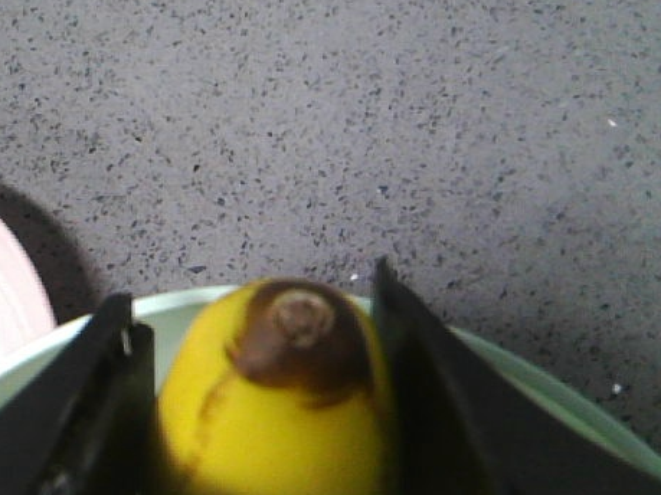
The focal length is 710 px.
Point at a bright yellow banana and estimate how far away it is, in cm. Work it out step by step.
Pixel: (275, 403)
Opposite edges: (160, 395), (390, 395)
Size in pixels = 390 − 160 = 230 px
Actual size ≈ 2.8 cm
Distance from the camera = focal length × actual size ÷ size in pixels = 710 × 2.8 ÷ 230 = 8.6 cm
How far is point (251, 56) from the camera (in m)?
0.272
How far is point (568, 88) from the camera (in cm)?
24.6
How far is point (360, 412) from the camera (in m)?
0.080
